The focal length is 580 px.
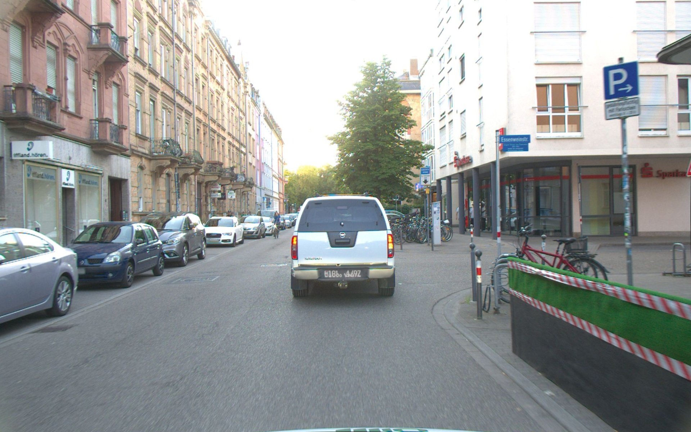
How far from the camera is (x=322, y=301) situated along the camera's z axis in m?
10.0

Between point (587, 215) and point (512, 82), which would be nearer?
point (512, 82)

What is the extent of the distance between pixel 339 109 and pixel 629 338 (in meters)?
42.3

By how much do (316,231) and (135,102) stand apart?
21740mm

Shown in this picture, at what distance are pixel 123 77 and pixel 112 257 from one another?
16.0m

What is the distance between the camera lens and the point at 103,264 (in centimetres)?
1264

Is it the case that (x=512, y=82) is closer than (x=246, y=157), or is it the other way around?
(x=512, y=82)

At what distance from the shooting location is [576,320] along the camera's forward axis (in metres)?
4.90

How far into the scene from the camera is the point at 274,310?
9.18 m

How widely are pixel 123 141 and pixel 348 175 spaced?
23419 millimetres

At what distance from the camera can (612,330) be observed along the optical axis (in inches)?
168

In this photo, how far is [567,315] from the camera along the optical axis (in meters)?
5.09

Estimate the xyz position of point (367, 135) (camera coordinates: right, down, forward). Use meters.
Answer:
(1.24, -5.68, 45.16)

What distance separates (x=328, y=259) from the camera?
942cm

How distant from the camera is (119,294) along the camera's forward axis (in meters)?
12.3

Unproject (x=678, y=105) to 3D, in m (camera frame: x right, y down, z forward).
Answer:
(12.87, -4.00, 22.82)

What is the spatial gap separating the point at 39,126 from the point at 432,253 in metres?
13.2

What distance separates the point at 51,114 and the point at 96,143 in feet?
14.0

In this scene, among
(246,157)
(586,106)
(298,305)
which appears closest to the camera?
(298,305)

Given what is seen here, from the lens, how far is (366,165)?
142 ft

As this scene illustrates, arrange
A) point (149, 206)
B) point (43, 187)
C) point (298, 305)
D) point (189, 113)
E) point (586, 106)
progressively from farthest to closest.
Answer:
point (189, 113) > point (149, 206) > point (586, 106) > point (43, 187) > point (298, 305)

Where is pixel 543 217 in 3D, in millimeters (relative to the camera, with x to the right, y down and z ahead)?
(8610, 214, 25993)

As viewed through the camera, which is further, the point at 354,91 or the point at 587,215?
the point at 354,91
